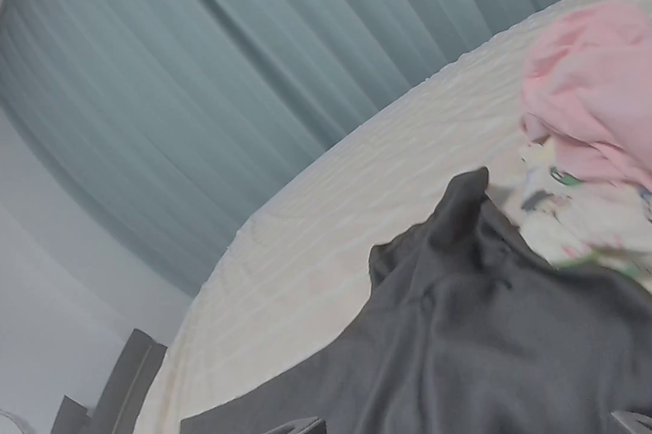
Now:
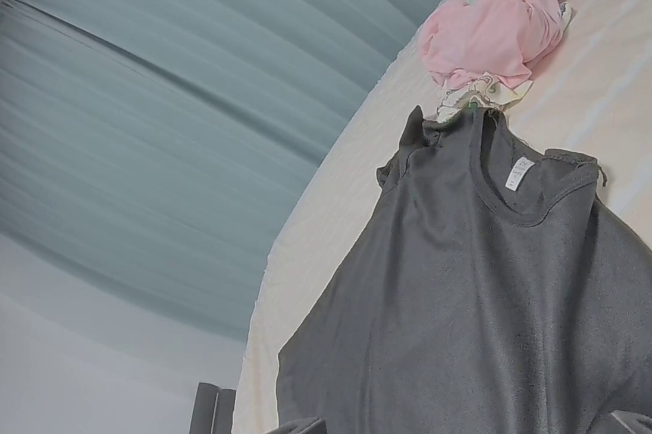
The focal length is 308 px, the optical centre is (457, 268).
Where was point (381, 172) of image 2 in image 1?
[381, 253]
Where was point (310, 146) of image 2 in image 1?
[325, 123]
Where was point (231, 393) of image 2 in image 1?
[165, 351]
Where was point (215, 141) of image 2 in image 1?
[226, 83]
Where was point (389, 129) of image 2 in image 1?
[414, 162]
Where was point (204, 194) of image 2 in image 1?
[197, 136]
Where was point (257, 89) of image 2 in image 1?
[290, 41]
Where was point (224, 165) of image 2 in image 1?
[227, 112]
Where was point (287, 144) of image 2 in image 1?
[302, 113]
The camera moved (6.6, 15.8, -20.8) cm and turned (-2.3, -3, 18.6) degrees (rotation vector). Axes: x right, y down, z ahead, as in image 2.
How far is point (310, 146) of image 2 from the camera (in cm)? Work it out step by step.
Match in image 1: (325, 123)
Lens distortion: too large to triangulate
Estimated depth ≈ 150.3 cm
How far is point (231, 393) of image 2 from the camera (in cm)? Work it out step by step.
Match in image 1: (165, 351)
Lens distortion: too large to triangulate
Estimated depth ≈ 192.2 cm
